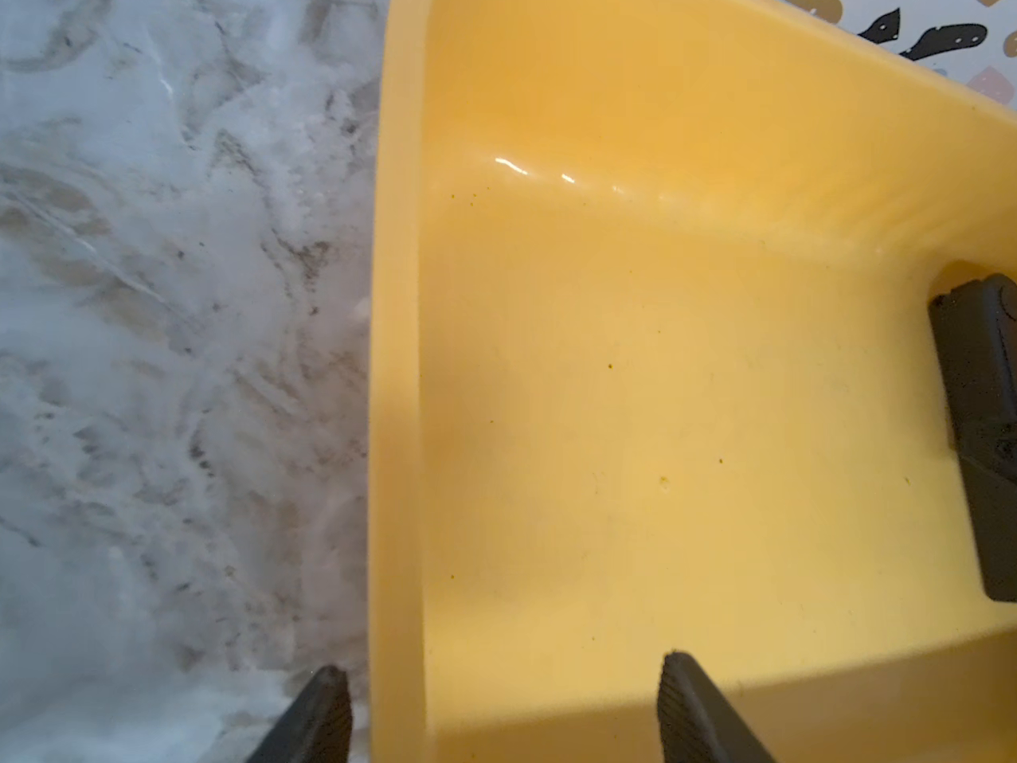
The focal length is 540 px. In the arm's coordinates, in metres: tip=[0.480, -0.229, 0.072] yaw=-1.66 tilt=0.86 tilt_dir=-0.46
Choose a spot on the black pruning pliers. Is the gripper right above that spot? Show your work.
Black pruning pliers: pixel (996, 419)
Where the gripper would land: (431, 657)
Error right in the image ≈ 0.232 m
Error up in the image ≈ 0.074 m
Image right, in the arm's axes = (cos(yaw), sin(yaw)) = (cos(-1.66), sin(-1.66)) = (-0.089, -0.996)
Image up, in the arm's axes = (-sin(yaw), cos(yaw)) = (0.996, -0.089)
Move = error right × image right + error up × image up = 0.232 × (-0.089, -0.996) + 0.074 × (0.996, -0.089) = (0.053, -0.238) m
Goal = tip + move = (0.480, -0.229) + (0.053, -0.238) = (0.533, -0.467) m
Length of the move = √(0.053² + (-0.238)²) = 0.244 m
Lined up (within 0.02 m)? 0.244 ≥ 0.02, so no
